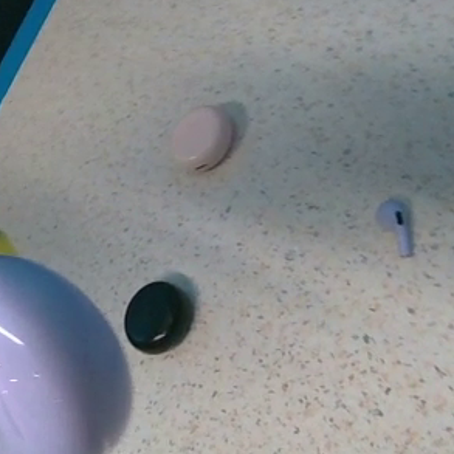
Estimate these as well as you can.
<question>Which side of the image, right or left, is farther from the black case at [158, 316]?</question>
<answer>right</answer>
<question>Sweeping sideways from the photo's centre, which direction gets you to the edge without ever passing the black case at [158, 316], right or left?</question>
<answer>right</answer>
